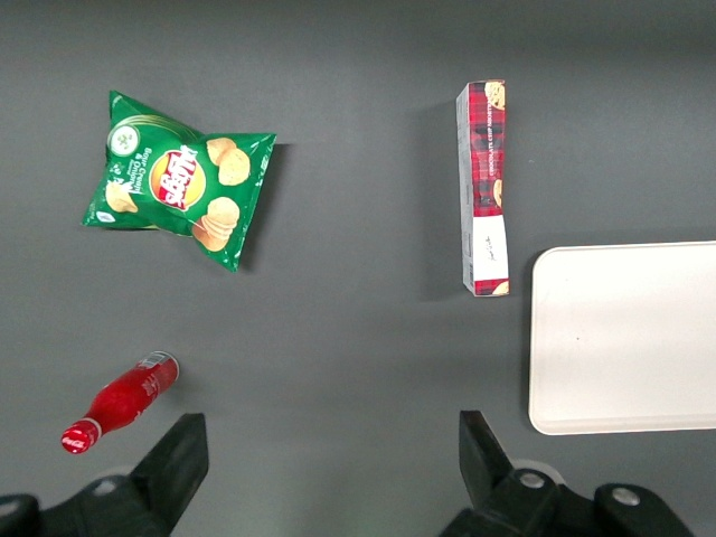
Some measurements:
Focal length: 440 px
Quick one: in the hand's frame, is the box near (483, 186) up or down from the tool line, and how far? Give it in cm. Answer in a sentence.
You need 10 centimeters up.
What's the distance between the gripper's fingertips and the small red bottle? Give it in cm. Tell me briefly.
40 centimeters from the fingertips.
Which direction, left or right, aligns the end effector with the box? Tell me briefly.
The box? right.
remaining end effector advance to the box? Give it in cm. Tell me briefly.
Roughly 33 centimeters.
